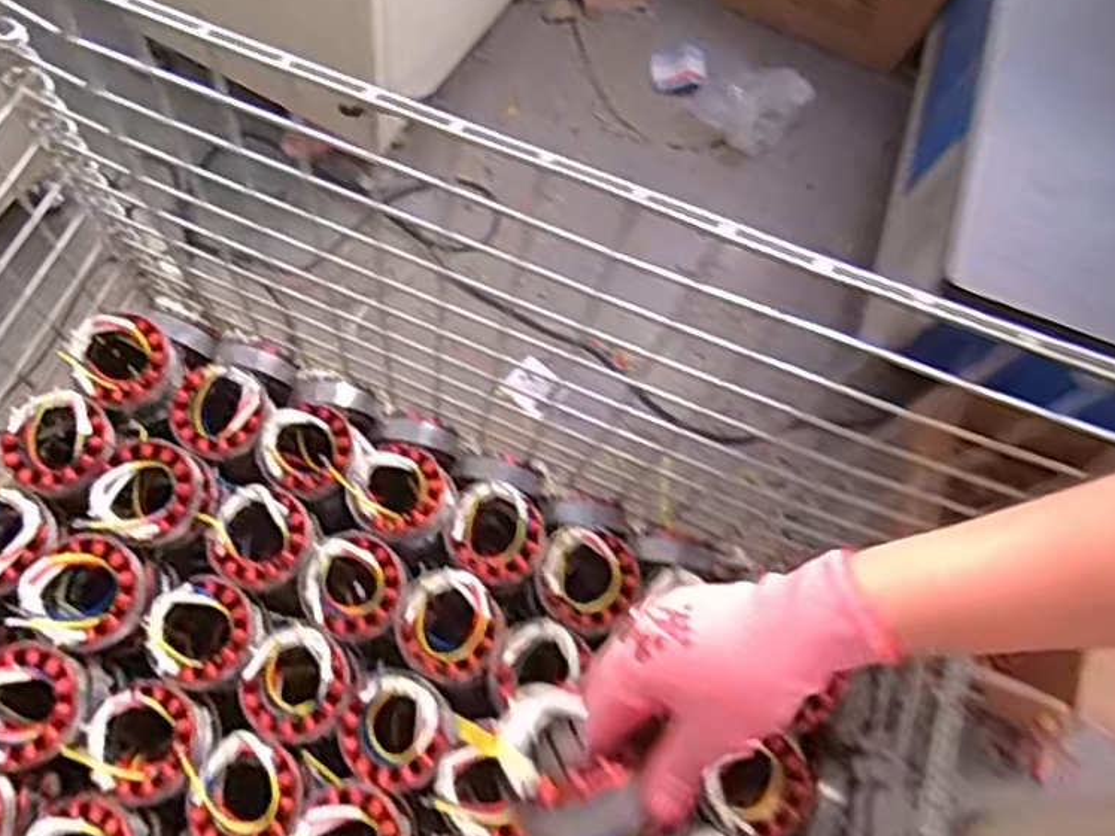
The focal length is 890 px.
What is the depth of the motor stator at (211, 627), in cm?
75.5
